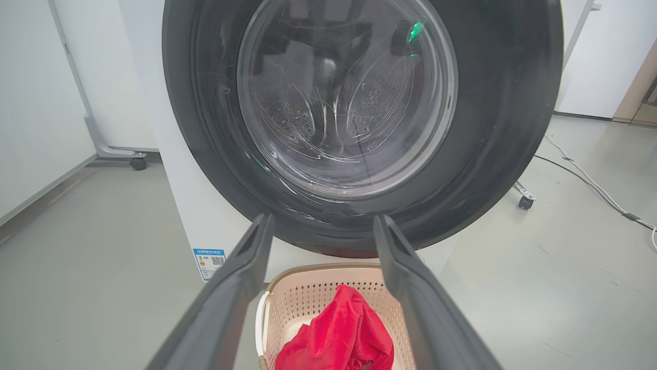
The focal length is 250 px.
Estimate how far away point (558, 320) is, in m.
0.580
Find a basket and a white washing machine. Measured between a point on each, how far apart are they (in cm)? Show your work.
Basket: pixel (300, 293), depth ≈ 50.2 cm
White washing machine: pixel (398, 73), depth ≈ 38.6 cm
Gap across the image ≈ 42.5 cm
Depth gap = 50.2 − 38.6 = 11.6 cm
Total distance = √(gap across the image² + depth gap²) = √(42.5² + 11.6²) = 44.1 cm
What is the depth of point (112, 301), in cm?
54.6
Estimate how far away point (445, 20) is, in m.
0.301
